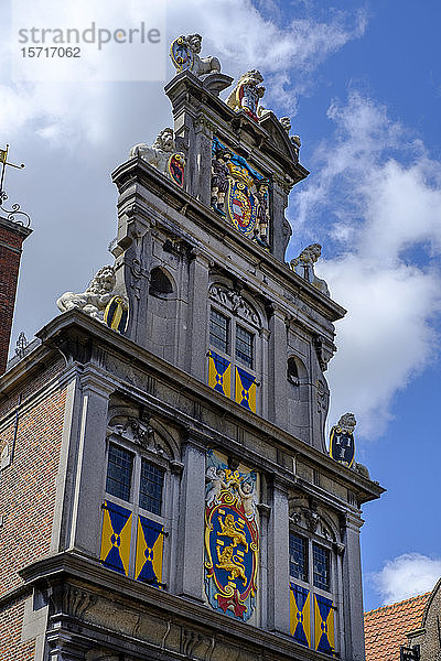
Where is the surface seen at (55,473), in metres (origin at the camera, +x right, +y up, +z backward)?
(-2.69, -2.33, -17.55)

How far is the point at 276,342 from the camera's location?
23.3m

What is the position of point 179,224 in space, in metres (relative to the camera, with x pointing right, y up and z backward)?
(-0.84, 2.16, -21.80)

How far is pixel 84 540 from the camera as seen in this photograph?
16.7 metres

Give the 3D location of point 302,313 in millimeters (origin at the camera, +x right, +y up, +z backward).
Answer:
(1872, 389, -24469)

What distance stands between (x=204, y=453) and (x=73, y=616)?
183 inches

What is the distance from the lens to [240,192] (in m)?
24.5

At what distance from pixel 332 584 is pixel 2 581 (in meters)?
7.46

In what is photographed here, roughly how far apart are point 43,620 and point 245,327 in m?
8.69

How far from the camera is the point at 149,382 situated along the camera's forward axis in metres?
19.1

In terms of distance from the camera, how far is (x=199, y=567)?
18641 millimetres

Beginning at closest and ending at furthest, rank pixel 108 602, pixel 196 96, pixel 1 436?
pixel 108 602
pixel 1 436
pixel 196 96

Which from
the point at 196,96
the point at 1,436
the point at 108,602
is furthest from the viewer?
the point at 196,96

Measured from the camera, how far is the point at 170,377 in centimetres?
1933

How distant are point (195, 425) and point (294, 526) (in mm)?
3521

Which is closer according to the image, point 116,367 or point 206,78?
point 116,367

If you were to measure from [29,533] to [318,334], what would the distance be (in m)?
9.58

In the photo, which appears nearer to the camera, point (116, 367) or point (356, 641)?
point (116, 367)

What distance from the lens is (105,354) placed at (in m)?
18.5

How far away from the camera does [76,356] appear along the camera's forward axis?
18234 mm

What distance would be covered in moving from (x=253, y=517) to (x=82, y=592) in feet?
17.2

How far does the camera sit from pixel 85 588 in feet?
53.0
